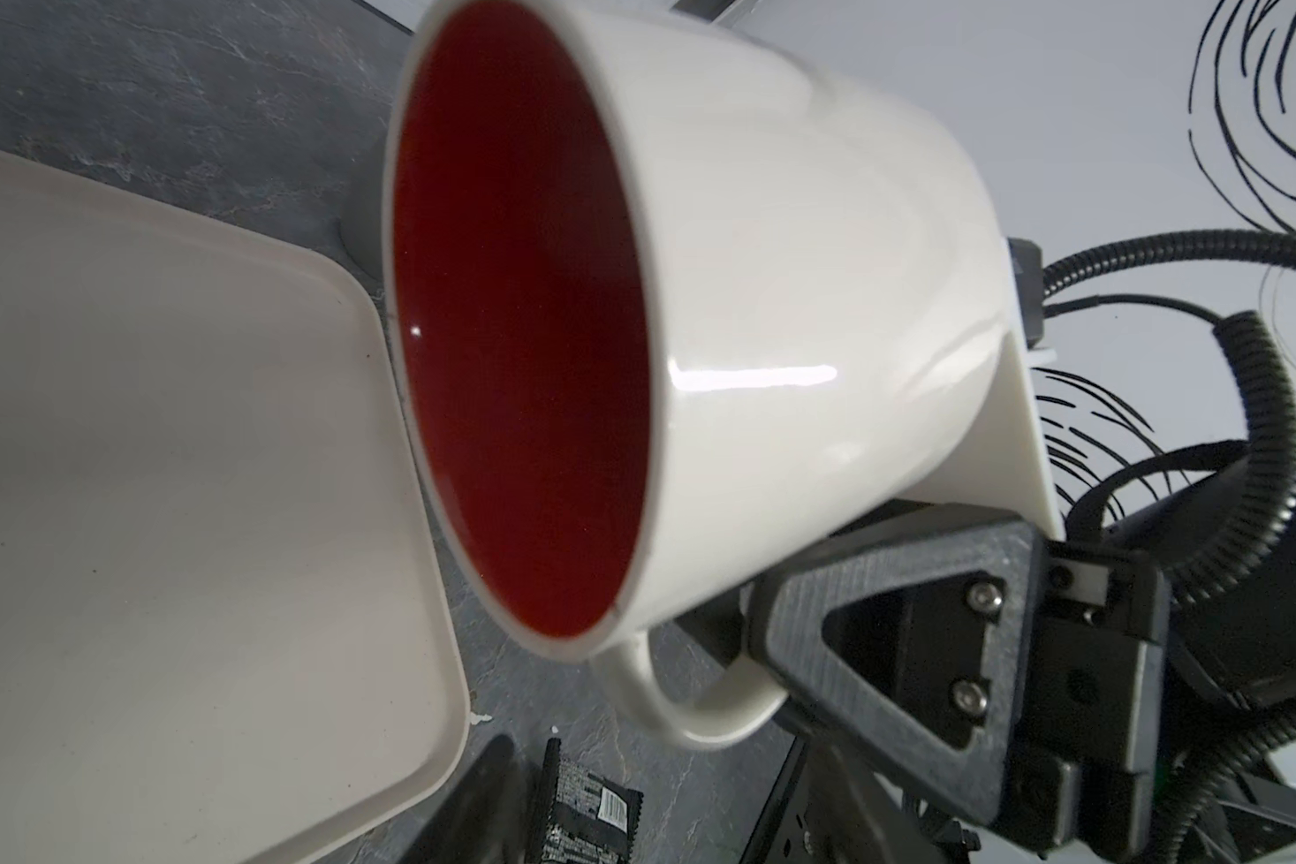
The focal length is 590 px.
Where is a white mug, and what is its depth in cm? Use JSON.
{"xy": [696, 265], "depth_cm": 5.7}
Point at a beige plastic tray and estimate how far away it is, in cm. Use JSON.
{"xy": [148, 673], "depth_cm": 20.9}
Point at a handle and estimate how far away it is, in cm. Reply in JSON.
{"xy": [708, 722], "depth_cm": 10.6}
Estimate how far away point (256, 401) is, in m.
0.281
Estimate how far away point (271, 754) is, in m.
0.228
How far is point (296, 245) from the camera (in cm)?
34.1
